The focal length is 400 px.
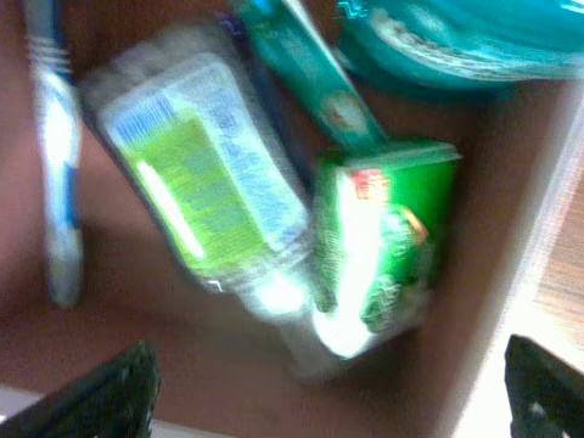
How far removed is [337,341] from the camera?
170mm

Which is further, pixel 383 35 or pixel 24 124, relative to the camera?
pixel 24 124

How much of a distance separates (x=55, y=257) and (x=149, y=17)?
12.6cm

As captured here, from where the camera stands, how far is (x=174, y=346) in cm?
21.3

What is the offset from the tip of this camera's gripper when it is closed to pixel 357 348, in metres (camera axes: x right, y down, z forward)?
(0.023, 0.022, 0.076)

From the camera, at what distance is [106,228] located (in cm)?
21.8

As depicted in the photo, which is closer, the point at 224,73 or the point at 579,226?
the point at 224,73

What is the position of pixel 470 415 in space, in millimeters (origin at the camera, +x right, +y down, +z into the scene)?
(64, 71, 138)

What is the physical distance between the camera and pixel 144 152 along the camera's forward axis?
166mm

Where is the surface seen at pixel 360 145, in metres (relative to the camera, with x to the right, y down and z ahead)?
(0.033, -0.035, 0.186)

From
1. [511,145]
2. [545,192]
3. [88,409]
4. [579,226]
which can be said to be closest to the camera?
[88,409]

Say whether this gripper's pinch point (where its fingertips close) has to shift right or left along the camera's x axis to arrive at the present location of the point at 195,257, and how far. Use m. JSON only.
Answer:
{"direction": "left", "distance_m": 0.048}

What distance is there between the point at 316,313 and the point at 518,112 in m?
0.117

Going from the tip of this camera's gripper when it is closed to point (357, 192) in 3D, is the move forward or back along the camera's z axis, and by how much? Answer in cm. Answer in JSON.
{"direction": "forward", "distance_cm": 4.9}

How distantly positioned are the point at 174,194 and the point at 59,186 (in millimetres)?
56

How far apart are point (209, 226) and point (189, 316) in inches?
3.18

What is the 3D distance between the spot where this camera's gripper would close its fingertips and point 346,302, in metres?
0.070

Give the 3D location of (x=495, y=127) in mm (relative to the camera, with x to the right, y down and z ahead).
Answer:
(91, -41, 169)

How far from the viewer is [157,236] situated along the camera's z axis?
8.60 inches

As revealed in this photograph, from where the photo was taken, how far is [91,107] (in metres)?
0.165

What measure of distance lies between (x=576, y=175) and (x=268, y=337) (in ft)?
0.628

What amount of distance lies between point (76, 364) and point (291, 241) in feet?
0.359

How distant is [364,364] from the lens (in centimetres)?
22.0

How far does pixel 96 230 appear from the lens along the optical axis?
0.218 metres

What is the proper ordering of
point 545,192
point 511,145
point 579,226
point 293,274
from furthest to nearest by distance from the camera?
point 579,226 → point 293,274 → point 511,145 → point 545,192

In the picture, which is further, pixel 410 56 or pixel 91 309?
pixel 91 309

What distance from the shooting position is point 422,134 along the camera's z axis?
0.655 ft
